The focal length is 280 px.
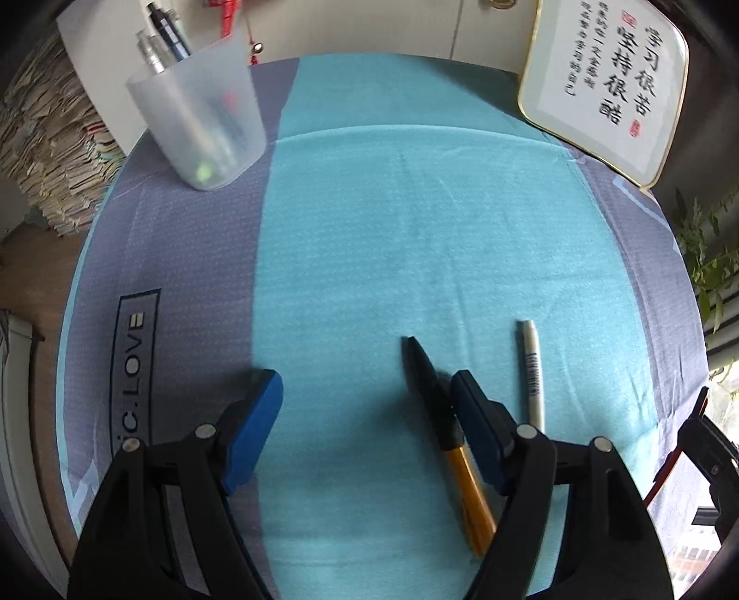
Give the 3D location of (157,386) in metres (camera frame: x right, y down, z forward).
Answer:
(-0.114, 0.045, 0.114)

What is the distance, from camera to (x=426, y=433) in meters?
0.114

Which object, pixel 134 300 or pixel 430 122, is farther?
pixel 430 122

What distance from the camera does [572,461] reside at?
6.0 centimetres

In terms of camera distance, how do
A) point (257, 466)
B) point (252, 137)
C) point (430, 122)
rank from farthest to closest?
point (430, 122) → point (252, 137) → point (257, 466)

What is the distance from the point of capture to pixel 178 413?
110 mm

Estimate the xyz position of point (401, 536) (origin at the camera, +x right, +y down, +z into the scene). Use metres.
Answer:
(0.014, 0.106, 0.095)

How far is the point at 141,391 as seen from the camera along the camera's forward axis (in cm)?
11.2

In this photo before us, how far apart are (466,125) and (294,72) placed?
0.637ft

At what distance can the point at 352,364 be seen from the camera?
12.5 centimetres

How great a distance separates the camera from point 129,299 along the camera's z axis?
13.0 cm

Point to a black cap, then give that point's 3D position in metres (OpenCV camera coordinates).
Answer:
(444,429), at (0.031, 0.055, 0.110)

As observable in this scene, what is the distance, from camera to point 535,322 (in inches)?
5.27

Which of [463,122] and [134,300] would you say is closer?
[134,300]

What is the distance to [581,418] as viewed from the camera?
11.5 cm

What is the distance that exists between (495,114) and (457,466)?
0.896 feet

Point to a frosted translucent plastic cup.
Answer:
(203, 125)

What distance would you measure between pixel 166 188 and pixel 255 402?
18.0cm

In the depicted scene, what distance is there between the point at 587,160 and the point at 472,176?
15.1 cm
